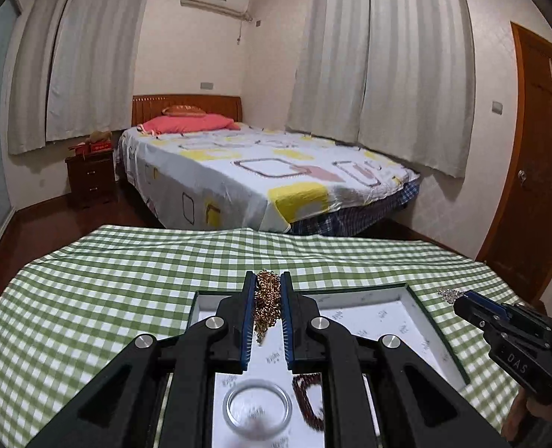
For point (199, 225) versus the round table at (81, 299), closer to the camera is the round table at (81, 299).
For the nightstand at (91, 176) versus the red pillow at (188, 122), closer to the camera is the nightstand.
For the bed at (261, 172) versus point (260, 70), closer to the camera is the bed at (261, 172).
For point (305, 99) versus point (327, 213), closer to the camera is point (327, 213).
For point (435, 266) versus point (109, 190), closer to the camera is point (435, 266).
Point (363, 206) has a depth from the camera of 34.4 inches.
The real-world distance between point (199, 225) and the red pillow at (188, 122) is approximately 57.4 inches.
